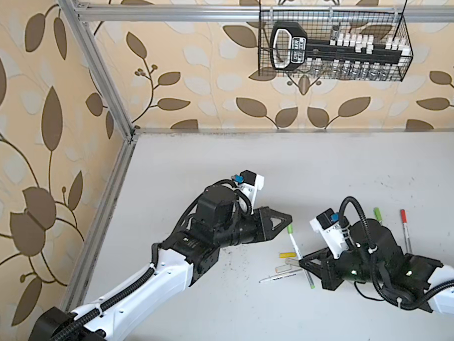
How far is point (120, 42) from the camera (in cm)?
104.0
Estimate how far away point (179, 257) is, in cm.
58.7
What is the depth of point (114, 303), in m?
0.476
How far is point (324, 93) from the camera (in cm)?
116.2
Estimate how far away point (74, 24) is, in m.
0.968
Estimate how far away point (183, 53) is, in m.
1.059
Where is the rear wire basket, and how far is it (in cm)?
(303, 36), 83.8 cm
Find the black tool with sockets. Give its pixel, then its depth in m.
(291, 46), 0.856 m
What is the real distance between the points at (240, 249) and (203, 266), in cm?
36.4
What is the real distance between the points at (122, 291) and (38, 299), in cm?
51.2
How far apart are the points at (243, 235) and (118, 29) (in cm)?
70.3
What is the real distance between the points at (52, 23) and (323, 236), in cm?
83.1
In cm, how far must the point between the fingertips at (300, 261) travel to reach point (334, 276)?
10.4
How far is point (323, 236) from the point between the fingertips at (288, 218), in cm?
10.6
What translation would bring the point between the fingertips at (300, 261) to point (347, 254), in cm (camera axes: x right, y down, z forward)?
8.5, -3.4, -8.3
